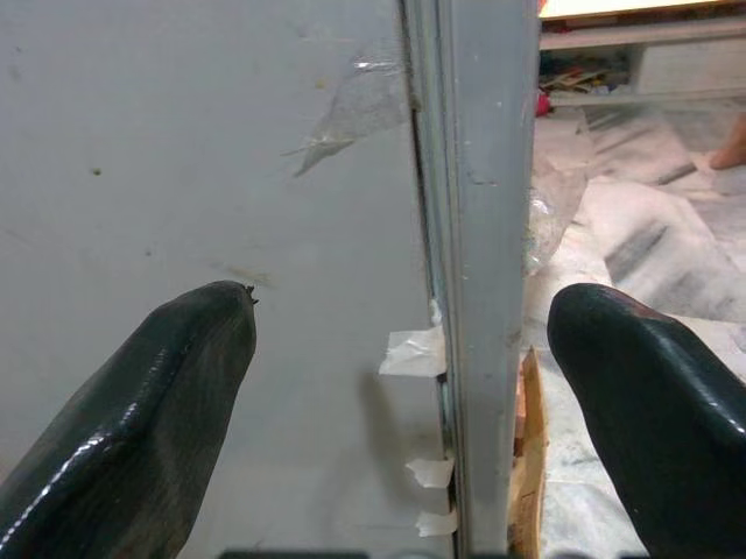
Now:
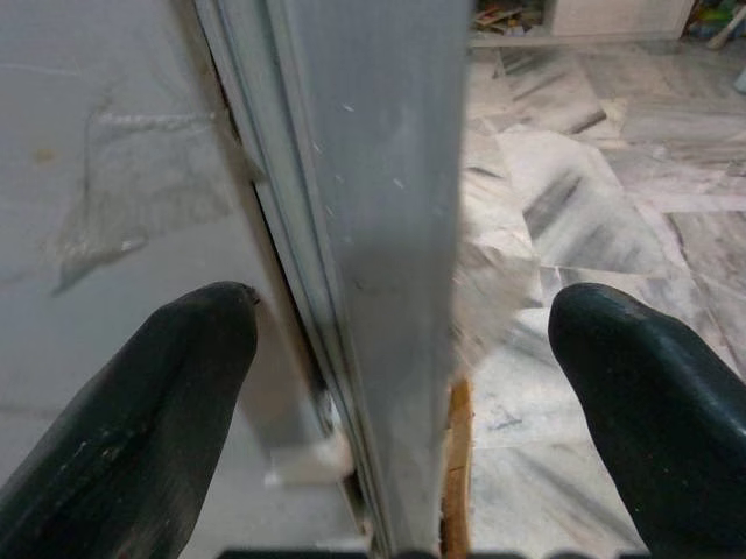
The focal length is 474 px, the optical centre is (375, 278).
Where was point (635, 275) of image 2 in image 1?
[730, 323]
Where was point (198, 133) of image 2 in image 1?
[396, 73]
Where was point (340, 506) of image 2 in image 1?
[431, 407]
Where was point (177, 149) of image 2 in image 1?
[382, 79]
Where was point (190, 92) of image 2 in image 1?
[394, 48]
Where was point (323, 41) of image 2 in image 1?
[462, 18]
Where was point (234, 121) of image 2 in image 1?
[412, 64]
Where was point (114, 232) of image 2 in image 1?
[340, 128]
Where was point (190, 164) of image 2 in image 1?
[386, 88]
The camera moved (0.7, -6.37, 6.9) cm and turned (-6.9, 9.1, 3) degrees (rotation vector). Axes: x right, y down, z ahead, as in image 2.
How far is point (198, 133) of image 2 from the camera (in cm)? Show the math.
In image 1: (396, 73)
Lens distortion: small
Corrected for the turn = (396, 73) rotated by (6.9, -9.1, -3) degrees = (306, 0)
Parallax in y = 0 - 133 = -133 px
Pixels from centre = 0 - 278 = -278 px
Depth = (focal length * move down - pixels from centre * move ahead) / parallax = (474 * (-6.37) - (-278) * 6.9) / (-133) = (-3019.38 - (-1918.2)) / (-133) = -1101.18 / (-133) = 8.3 cm
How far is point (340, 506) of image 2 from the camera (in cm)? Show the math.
In image 1: (431, 407)
Lens distortion: small
Corrected for the turn = (431, 407) rotated by (6.9, -9.1, -3) degrees = (360, 346)
Parallax in y = 346 - 506 = -160 px
Pixels from centre = 346 - 278 = 68 px
Depth = (focal length * move down - pixels from centre * move ahead) / parallax = (474 * (-6.37) - 68 * 6.9) / (-160) = (-3019.38 - 469.2) / (-160) = -3488.58 / (-160) = 21.8 cm
